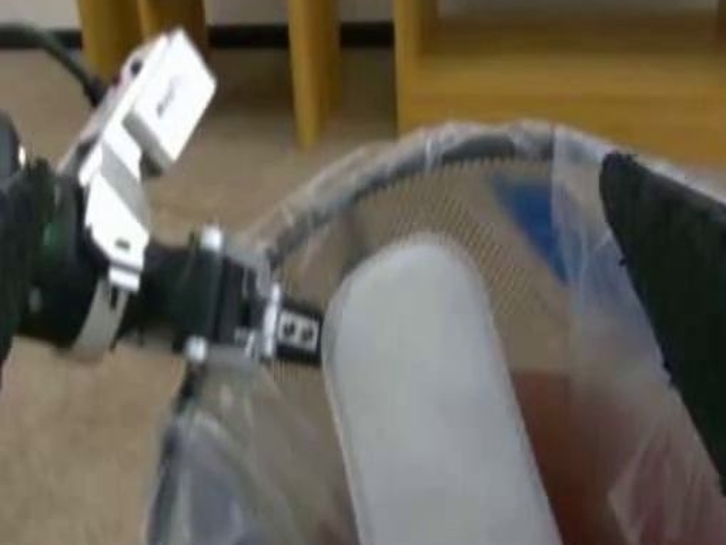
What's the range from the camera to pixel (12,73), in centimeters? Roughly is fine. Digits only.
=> 189
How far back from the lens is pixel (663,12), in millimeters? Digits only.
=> 1480
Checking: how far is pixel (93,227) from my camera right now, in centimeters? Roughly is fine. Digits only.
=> 24
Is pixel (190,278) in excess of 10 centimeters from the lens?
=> Yep.
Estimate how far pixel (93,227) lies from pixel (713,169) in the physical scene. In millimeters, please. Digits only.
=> 1147
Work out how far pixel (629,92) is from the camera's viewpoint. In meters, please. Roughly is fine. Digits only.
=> 1.20
